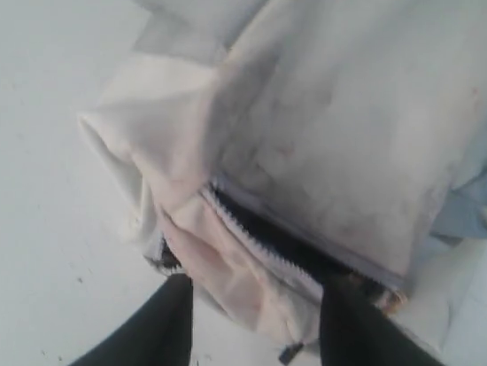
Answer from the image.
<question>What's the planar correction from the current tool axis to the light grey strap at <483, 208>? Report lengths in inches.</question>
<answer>Shift 7.7 in right and 3.2 in down.</answer>
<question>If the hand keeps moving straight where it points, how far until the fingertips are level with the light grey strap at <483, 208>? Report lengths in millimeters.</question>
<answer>249 mm from the fingertips.</answer>
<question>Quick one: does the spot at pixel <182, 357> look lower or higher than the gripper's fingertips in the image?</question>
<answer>The spot at pixel <182, 357> is lower in the image.</answer>
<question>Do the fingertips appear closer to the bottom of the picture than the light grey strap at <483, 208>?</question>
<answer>Yes.</answer>
